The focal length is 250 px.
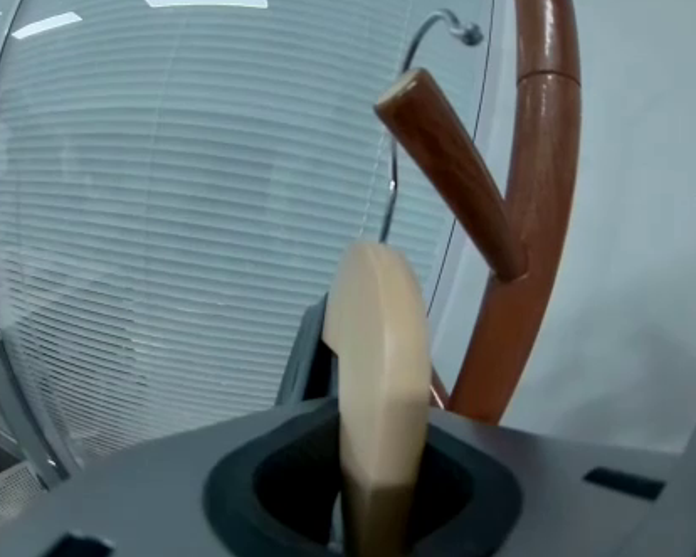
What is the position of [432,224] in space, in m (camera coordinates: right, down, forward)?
(0.171, -0.109, 0.490)

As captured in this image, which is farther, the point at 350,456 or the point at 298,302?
the point at 298,302

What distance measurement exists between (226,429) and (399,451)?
51mm

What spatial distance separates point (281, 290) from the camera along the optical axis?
47.5 centimetres

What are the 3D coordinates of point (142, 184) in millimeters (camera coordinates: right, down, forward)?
(-328, -150, 327)

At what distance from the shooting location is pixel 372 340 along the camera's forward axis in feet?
0.24

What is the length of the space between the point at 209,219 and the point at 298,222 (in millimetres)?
152

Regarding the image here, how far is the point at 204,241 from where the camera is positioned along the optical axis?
402 mm

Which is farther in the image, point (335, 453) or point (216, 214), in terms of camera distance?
point (216, 214)

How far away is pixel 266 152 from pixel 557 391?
28.15 inches

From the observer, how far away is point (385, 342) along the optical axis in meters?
0.07

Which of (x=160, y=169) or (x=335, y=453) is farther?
(x=160, y=169)

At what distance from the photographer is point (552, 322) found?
0.45 m

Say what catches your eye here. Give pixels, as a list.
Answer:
- pale wooden hanger [377, 369]

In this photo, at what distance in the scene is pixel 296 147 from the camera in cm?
37.4

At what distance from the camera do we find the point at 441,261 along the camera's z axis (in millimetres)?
506

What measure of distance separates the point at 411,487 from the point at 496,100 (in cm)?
56.9

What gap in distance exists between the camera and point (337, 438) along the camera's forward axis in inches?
3.31
